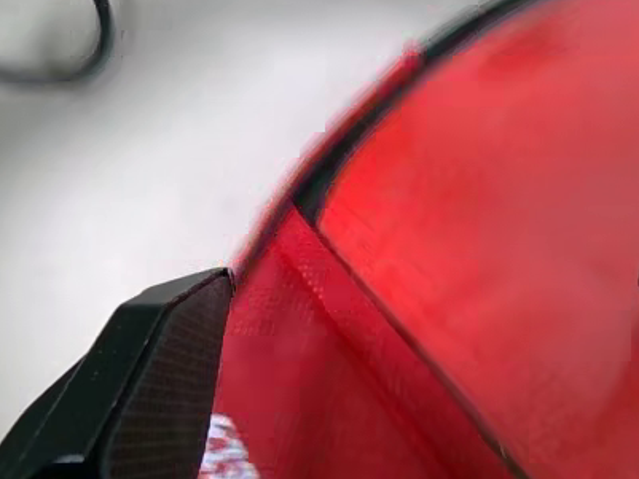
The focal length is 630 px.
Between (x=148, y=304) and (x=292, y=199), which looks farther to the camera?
(x=292, y=199)

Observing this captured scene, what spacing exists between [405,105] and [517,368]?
72 millimetres

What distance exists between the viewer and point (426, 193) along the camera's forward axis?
0.143 m

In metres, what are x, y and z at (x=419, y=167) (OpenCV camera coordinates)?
(0.024, -0.017, 0.147)

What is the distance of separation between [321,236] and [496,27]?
7.1 centimetres

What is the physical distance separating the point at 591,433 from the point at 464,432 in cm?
2.2

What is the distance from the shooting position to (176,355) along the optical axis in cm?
8.1

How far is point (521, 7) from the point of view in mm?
159

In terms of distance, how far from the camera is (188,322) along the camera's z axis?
86 millimetres

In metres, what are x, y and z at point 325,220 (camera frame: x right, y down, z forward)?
(0.002, -0.004, 0.148)

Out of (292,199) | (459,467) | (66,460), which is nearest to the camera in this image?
(66,460)

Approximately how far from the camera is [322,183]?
153 millimetres

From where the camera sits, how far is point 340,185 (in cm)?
15.2

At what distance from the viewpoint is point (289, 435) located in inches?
4.93

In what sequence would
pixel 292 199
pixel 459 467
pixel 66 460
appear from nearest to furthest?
pixel 66 460 → pixel 459 467 → pixel 292 199

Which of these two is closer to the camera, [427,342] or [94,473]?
[94,473]

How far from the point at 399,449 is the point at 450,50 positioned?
10.0cm

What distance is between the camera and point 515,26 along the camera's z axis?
0.156m

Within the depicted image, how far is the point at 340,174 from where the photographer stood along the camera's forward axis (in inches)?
6.03

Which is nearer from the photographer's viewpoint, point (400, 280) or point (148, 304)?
point (148, 304)

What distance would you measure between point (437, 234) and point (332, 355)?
3.5 cm

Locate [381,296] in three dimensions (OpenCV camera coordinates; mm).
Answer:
(14, 12, 136)
